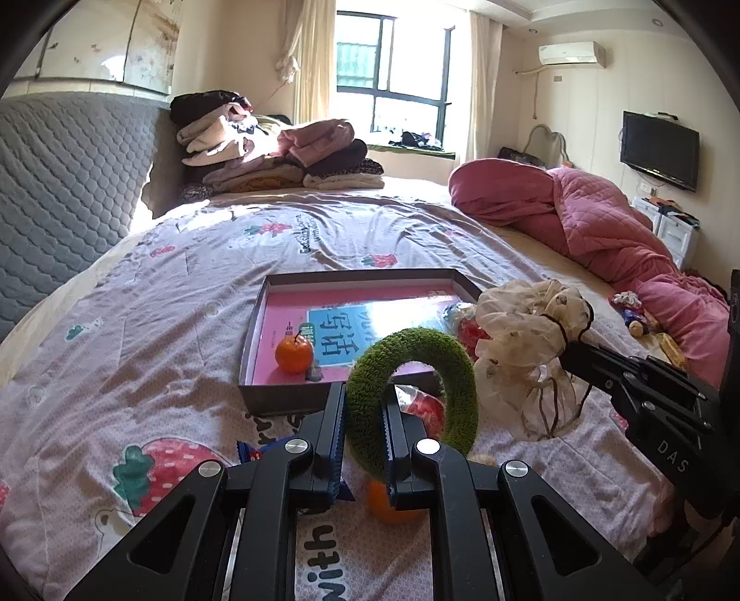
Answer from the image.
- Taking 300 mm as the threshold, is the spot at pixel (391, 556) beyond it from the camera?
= No.
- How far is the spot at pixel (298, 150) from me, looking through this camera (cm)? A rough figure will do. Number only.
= 111
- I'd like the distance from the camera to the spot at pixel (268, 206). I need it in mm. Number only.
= 787
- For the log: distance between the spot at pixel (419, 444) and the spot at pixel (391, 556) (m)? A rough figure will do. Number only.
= 0.13
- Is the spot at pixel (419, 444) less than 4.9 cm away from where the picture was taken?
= No.
